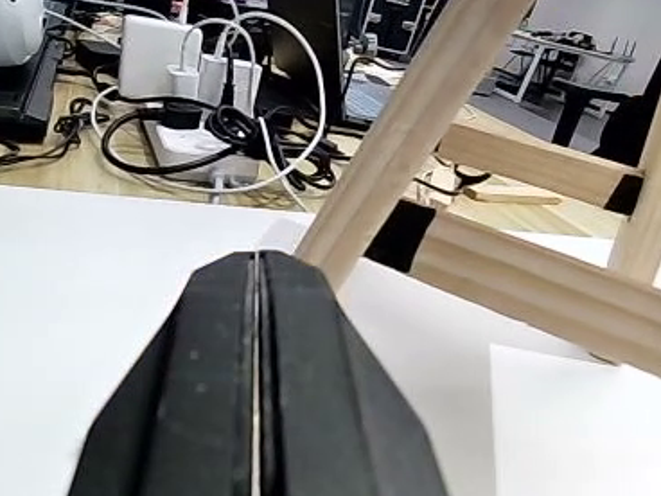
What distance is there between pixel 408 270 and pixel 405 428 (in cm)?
12.5

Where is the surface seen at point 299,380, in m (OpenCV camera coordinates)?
(-0.004, 0.016, 0.064)

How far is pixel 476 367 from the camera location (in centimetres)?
34.0

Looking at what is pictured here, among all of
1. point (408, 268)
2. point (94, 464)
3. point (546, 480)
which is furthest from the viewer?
point (546, 480)

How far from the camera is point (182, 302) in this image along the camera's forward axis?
0.244 feet

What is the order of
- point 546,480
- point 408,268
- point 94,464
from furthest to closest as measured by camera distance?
point 546,480, point 408,268, point 94,464

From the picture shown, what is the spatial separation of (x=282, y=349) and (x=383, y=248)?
122mm

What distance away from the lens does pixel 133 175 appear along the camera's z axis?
1.519 ft

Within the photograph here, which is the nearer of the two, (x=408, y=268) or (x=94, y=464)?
(x=94, y=464)

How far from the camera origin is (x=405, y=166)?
0.174 m

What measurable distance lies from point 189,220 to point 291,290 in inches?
13.72

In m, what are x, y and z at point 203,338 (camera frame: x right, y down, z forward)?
(-0.016, 0.012, 0.068)

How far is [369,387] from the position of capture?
0.215ft

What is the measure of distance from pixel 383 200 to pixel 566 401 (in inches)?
8.79

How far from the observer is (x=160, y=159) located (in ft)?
1.560

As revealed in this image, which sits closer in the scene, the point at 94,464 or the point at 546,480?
the point at 94,464

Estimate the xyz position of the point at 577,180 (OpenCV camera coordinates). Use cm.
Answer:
(13.5, -3.7, 32.3)

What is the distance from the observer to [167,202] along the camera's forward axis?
0.426 m

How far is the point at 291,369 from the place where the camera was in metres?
0.065

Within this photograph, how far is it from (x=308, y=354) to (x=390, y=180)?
114 mm

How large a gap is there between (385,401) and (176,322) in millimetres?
29

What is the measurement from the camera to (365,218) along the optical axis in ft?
0.582
